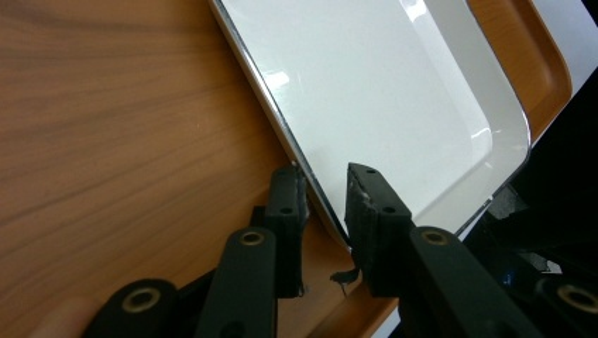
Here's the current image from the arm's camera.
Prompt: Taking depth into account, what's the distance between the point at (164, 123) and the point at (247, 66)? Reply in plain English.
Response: About 3.2 cm.

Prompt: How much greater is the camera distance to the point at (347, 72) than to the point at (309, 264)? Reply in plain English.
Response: by 3.2 cm

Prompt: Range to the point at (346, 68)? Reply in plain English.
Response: About 14.1 cm.

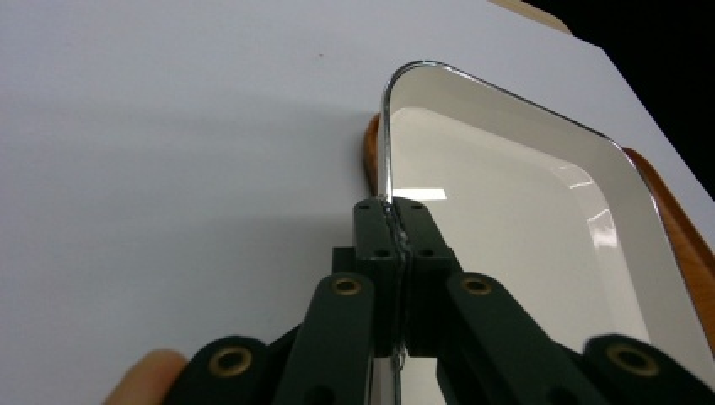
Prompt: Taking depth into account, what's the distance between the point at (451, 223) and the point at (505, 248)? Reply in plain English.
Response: About 3.2 cm.

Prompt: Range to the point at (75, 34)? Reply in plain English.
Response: About 15.7 cm.

